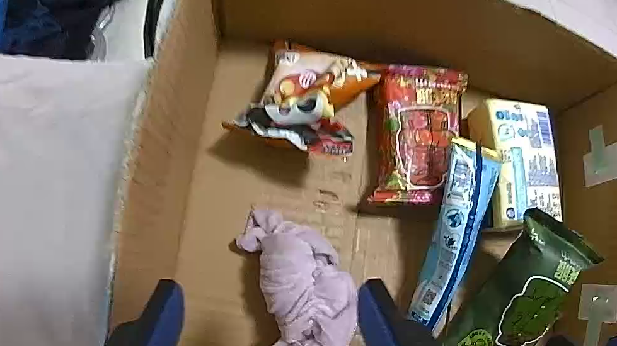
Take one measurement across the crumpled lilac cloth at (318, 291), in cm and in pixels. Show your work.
Real span: about 5.0 cm
Opposite edges: (266, 304), (355, 282)
Span in the image = sqrt((355 - 266)^2 + (304 - 282)^2) = 92 px
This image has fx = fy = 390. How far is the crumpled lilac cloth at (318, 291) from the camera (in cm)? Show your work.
Distance from the camera = focal length * real span / span in the image = 390 * 5.0 / 92 = 21.2 cm
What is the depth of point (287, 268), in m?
0.207
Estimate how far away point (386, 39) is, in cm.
25.2
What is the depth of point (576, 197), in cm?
25.0
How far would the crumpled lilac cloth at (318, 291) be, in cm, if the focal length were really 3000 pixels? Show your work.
Distance from the camera = focal length * real span / span in the image = 3000 * 5.0 / 92 = 163.0 cm
